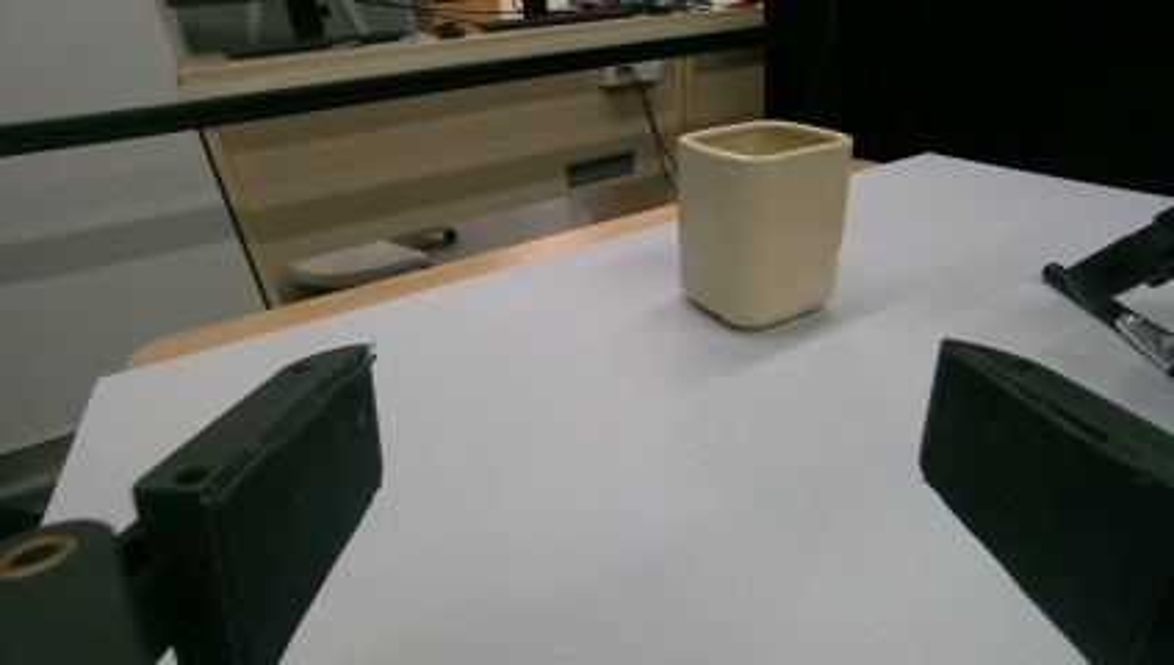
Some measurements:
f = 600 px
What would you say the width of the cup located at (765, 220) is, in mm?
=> About 96 mm.
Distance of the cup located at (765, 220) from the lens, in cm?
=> About 33.0 cm.
